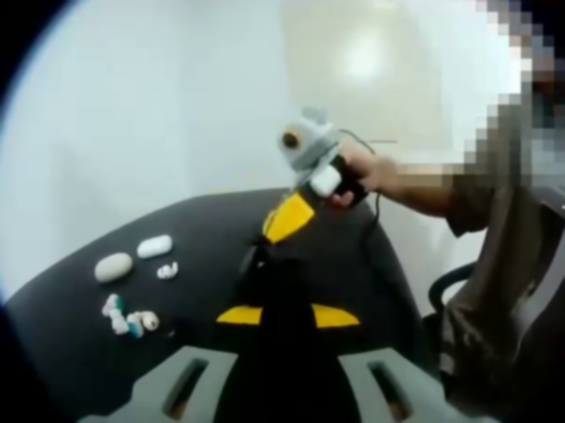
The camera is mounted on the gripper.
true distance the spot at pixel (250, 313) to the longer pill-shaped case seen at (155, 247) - 225 millimeters
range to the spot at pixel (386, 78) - 516 millimeters
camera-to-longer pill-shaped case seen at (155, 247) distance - 239 millimeters
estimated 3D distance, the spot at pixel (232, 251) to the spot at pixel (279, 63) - 728 millimeters
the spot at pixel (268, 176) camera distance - 761 millimeters
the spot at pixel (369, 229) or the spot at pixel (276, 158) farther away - the spot at pixel (276, 158)
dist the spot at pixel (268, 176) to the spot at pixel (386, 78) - 610 millimeters
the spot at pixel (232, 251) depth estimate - 237 millimeters
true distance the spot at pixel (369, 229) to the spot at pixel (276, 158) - 543 millimeters
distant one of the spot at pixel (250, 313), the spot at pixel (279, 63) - the spot at pixel (279, 63)
